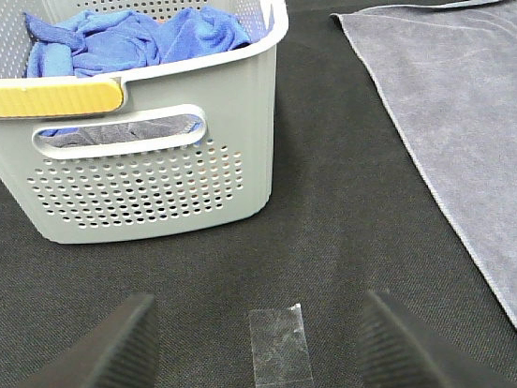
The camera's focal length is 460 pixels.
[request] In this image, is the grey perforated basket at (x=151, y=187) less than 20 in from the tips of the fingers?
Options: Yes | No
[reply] Yes
